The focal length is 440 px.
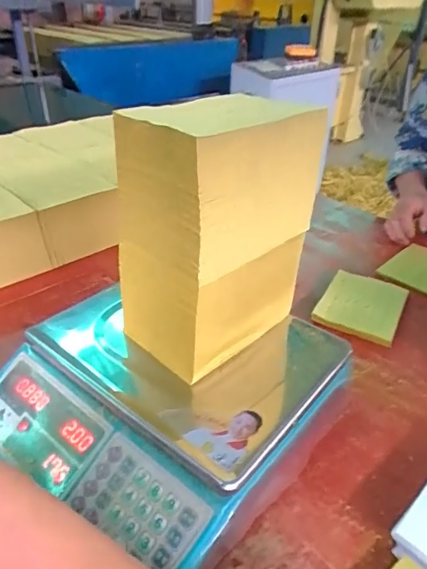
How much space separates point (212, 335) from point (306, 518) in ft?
0.662

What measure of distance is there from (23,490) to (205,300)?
0.201m

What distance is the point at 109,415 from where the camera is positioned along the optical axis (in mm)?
423

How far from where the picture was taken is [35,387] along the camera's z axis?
0.471m

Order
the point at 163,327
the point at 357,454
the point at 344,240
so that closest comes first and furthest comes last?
the point at 163,327, the point at 357,454, the point at 344,240

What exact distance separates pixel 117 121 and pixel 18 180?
1.733ft

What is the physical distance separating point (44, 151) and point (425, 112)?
872 millimetres

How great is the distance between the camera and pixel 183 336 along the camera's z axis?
0.421 metres

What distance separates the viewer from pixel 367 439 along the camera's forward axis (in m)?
0.512

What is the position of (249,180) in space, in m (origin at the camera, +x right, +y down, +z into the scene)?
(0.030, -0.086, 0.368)

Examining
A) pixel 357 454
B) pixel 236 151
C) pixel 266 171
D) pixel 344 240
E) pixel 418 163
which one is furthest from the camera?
pixel 418 163

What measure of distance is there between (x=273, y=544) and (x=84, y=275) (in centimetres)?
50.9

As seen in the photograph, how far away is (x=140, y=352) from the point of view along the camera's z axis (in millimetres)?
474

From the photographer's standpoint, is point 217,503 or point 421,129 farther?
point 421,129

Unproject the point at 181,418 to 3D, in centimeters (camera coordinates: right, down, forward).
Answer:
(-2.9, 12.1, 40.1)

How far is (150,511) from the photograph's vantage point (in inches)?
14.47

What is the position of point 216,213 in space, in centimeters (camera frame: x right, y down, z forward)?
(0.2, -5.8, 36.3)

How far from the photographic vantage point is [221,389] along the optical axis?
0.473 metres

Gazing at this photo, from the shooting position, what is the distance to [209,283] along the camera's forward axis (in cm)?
39.0

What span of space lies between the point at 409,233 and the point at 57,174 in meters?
0.715

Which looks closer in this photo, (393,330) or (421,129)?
(393,330)

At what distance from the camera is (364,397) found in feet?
1.853
